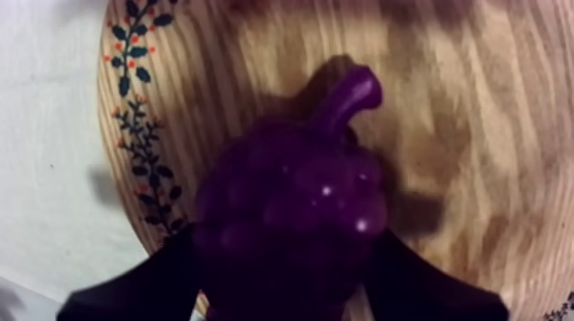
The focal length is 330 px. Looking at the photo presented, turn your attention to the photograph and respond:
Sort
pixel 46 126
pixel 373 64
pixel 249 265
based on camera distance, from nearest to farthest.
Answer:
pixel 249 265, pixel 373 64, pixel 46 126

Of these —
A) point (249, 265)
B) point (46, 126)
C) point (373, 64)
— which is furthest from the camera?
point (46, 126)

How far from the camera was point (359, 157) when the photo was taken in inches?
3.80

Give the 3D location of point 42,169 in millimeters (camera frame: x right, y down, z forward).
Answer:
(-142, 4, 146)

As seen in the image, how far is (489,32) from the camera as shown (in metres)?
0.105

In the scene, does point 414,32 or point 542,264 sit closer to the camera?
point 414,32

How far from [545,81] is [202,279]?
15.6cm

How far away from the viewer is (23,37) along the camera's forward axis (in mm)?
118

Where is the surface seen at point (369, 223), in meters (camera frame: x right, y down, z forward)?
(0.021, 0.017, 0.092)

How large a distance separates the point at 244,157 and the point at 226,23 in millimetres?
53

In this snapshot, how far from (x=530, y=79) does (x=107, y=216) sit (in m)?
0.210

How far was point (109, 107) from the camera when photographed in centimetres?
12.2

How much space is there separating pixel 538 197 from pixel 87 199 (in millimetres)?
228

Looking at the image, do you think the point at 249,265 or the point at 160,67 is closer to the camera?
the point at 249,265

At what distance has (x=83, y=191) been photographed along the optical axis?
0.487 feet

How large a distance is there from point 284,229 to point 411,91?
7.1 centimetres

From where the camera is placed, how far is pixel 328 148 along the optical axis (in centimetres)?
9.2

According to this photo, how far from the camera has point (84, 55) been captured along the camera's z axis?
0.397 ft

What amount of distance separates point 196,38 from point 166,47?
0.49 inches

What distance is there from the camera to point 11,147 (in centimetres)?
14.3

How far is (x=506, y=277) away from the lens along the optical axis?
0.482 feet

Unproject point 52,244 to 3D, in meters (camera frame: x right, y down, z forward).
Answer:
(-0.158, 0.053, 0.168)

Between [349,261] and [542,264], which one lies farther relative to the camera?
[542,264]
